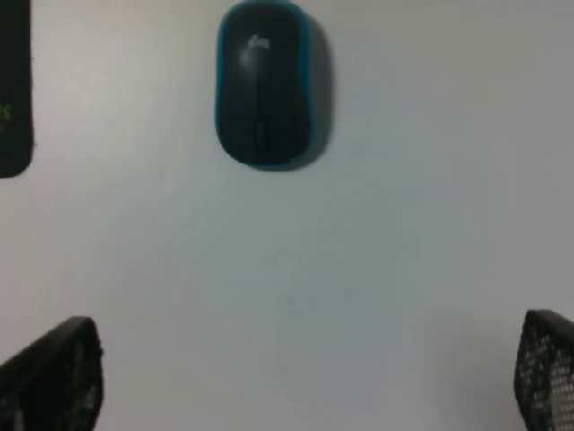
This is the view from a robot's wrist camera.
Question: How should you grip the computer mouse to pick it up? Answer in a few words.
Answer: Gently, by its two long sides.

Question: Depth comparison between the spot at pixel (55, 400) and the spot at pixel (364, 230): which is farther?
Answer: The spot at pixel (364, 230)

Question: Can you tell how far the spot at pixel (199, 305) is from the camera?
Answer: 33.9cm

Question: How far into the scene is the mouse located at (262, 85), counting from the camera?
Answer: 29.3cm

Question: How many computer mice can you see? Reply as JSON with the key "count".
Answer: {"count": 1}

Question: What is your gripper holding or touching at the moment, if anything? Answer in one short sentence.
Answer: My gripper is not holding or touching anything.

